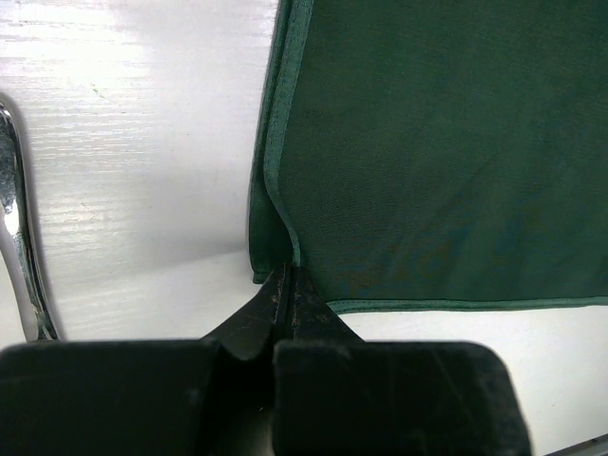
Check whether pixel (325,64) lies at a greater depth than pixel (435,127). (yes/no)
No
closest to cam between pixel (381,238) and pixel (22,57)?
pixel (22,57)
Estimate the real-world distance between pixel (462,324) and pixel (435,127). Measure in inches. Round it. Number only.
5
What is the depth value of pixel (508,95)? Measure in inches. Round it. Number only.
7
